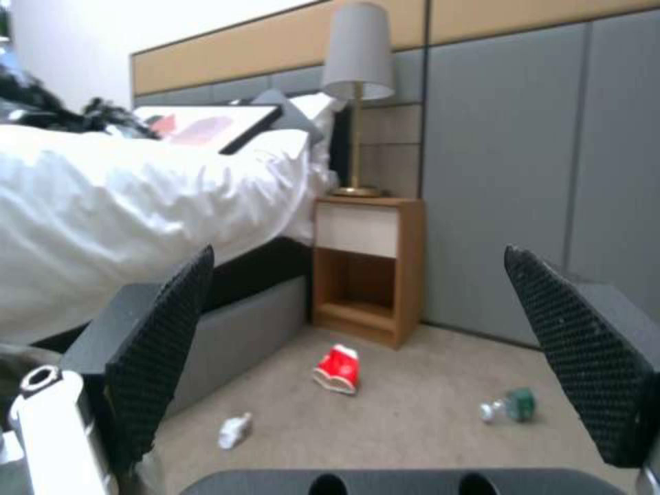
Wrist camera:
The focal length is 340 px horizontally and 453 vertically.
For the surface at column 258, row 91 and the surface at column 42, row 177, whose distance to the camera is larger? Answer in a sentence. The surface at column 258, row 91 sits farther back.
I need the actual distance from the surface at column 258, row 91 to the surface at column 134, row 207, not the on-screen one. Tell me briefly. Roughly 1.312 meters.
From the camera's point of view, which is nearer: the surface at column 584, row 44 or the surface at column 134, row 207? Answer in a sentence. That would be the surface at column 134, row 207.
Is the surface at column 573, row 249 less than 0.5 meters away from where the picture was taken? no
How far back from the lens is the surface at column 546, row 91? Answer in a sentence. Its depth is about 1.150 meters.
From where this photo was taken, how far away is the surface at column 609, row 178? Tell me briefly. 1.085 meters from the camera.
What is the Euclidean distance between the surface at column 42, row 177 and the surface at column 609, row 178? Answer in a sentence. The distance is about 1.521 meters.
